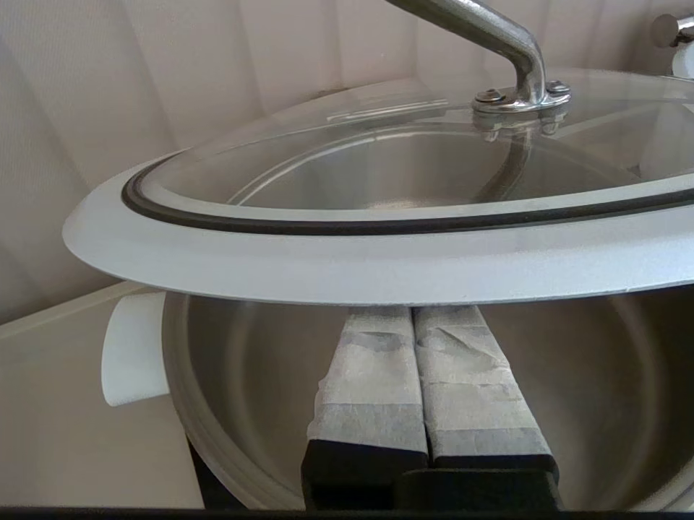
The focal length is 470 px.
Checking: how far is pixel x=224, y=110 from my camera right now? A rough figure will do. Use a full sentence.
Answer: The distance between the lens and pixel x=224, y=110 is 41 cm.
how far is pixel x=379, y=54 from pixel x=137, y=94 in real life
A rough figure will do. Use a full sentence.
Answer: As the crow flies, pixel x=137, y=94 to pixel x=379, y=54 is 21 cm.
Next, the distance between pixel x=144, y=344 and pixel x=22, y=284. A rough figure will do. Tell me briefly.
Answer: Straight-line distance, pixel x=144, y=344 to pixel x=22, y=284: 24 cm.
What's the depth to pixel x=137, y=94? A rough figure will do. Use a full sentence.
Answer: The camera sees pixel x=137, y=94 at a depth of 38 cm.
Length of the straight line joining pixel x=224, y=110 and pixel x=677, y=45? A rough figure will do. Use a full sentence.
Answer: The real-world distance between pixel x=224, y=110 and pixel x=677, y=45 is approximately 46 cm.
